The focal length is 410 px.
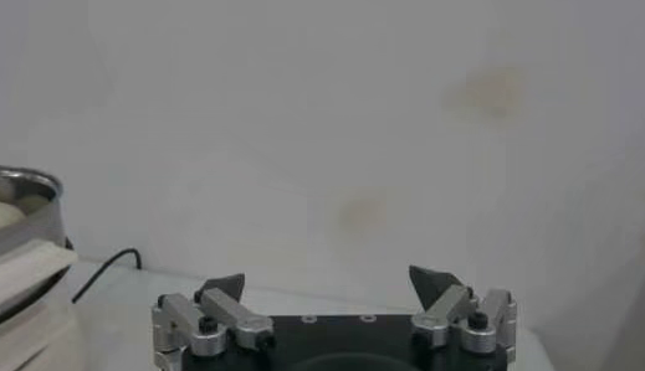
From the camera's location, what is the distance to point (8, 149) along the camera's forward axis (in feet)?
2.21

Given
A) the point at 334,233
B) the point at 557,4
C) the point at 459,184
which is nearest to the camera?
the point at 557,4

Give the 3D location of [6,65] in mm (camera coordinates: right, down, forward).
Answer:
(-505, -193, 632)

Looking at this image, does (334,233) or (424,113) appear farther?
(334,233)

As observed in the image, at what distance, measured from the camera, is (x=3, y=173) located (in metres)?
0.46

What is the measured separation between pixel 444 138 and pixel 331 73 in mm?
166

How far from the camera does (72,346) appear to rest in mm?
408

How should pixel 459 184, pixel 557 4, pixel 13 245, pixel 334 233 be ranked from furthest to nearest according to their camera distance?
pixel 334 233, pixel 459 184, pixel 557 4, pixel 13 245

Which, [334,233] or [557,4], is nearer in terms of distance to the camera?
[557,4]

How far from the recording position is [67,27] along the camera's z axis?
58.1 centimetres

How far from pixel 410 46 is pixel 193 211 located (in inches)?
15.46

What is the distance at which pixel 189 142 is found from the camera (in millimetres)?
592

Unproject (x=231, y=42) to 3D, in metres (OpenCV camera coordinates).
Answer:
(-0.121, -0.189, 0.538)

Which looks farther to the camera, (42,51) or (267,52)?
(42,51)

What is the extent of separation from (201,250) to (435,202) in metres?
0.36

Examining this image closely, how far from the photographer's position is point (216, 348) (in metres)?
0.14

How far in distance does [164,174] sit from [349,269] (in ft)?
1.03

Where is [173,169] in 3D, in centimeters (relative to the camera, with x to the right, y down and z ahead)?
(-22.5, -2.4, 61.1)

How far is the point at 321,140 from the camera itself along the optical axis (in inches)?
21.88

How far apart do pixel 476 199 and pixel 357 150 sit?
0.17 m

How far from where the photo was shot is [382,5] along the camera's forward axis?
49.3 centimetres

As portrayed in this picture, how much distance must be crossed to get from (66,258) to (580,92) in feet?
1.83

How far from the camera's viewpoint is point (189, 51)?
55.3 cm
